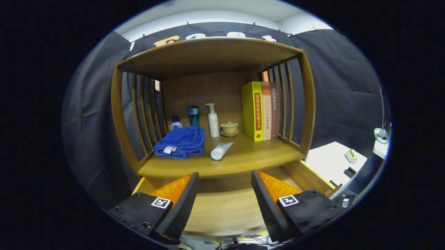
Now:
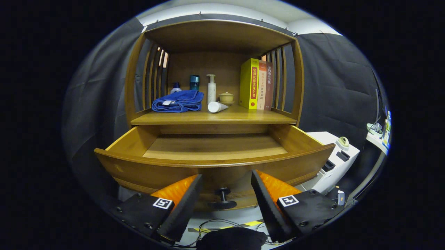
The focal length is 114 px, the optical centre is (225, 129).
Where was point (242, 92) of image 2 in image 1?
[246, 119]
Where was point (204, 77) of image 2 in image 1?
[203, 106]
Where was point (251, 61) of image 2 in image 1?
[252, 85]
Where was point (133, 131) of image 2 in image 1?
[142, 184]
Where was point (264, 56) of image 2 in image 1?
[265, 72]
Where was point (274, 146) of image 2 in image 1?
[283, 179]
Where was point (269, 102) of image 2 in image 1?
[276, 129]
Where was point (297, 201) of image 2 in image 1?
on the gripper
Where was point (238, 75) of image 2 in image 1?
[239, 99]
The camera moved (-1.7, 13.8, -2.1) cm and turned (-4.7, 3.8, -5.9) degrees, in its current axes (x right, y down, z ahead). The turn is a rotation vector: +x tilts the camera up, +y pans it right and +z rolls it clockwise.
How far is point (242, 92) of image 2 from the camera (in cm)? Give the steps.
In image 1: (246, 119)
Lens distortion: too large to triangulate
Depth by eye ≈ 59.1 cm
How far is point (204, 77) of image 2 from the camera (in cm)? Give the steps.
In image 1: (203, 106)
Lens distortion: too large to triangulate
Depth by eye ≈ 58.4 cm
